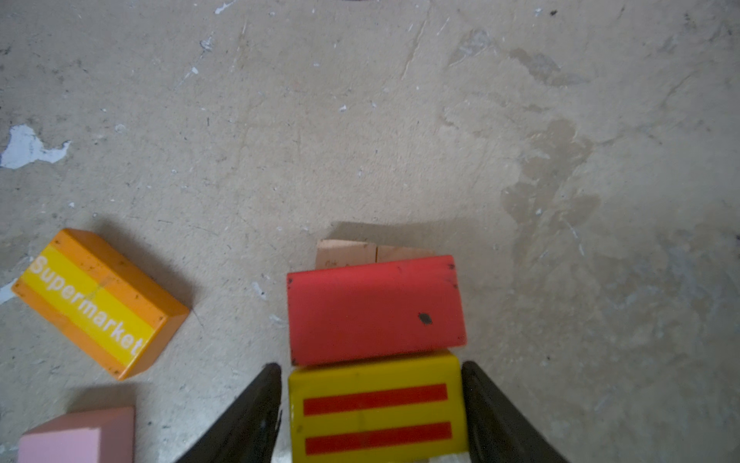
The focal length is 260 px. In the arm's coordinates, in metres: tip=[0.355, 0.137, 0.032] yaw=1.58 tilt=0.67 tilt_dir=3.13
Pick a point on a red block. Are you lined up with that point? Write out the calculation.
Red block: at (371, 311)
Going straight down, the gripper lands at: (366, 379)
Offset right in the image ≈ 0.001 m
Offset up in the image ≈ 0.023 m
Image right, in the arm's axes = (cos(yaw), sin(yaw)) = (cos(1.58), sin(1.58)) = (-0.009, 1.000)
Image up, in the arm's axes = (-sin(yaw), cos(yaw)) = (-1.000, -0.009)
Move = offset right × image right + offset up × image up = 0.001 × (-0.009, 1.000) + 0.023 × (-1.000, -0.009) = (-0.023, 0.001) m
Target = tip + move = (0.355, 0.137) + (-0.023, 0.001) = (0.332, 0.138) m
Distance to move = √((-0.023)² + 0.001²) = 0.023 m
Lined up (within 0.02 m)? 0.023 ≥ 0.02, so no
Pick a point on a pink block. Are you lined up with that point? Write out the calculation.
Pink block: at (88, 436)
Going straight down, the gripper lands at: (366, 379)
Offset right in the image ≈ -0.101 m
Offset up in the image ≈ -0.019 m
Image right, in the arm's axes = (cos(yaw), sin(yaw)) = (cos(1.58), sin(1.58)) = (-0.009, 1.000)
Image up, in the arm's axes = (-sin(yaw), cos(yaw)) = (-1.000, -0.009)
Move = offset right × image right + offset up × image up = -0.101 × (-0.009, 1.000) + (-0.019) × (-1.000, -0.009) = (0.020, -0.101) m
Target = tip + move = (0.355, 0.137) + (0.020, -0.101) = (0.375, 0.036) m
Distance to move = √(0.020² + (-0.101)²) = 0.103 m
Lined up (within 0.02 m)? 0.103 ≥ 0.02, so no
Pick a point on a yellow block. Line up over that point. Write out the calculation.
Yellow block: at (81, 283)
Going straight down, the gripper lands at: (366, 379)
Offset right in the image ≈ -0.113 m
Offset up in the image ≈ 0.032 m
Image right, in the arm's axes = (cos(yaw), sin(yaw)) = (cos(1.58), sin(1.58)) = (-0.009, 1.000)
Image up, in the arm's axes = (-sin(yaw), cos(yaw)) = (-1.000, -0.009)
Move = offset right × image right + offset up × image up = -0.113 × (-0.009, 1.000) + 0.032 × (-1.000, -0.009) = (-0.031, -0.113) m
Target = tip + move = (0.355, 0.137) + (-0.031, -0.113) = (0.324, 0.024) m
Distance to move = √((-0.031)² + (-0.113)²) = 0.117 m
Lined up before moving (within 0.02 m)? 0.117 ≥ 0.02, so no
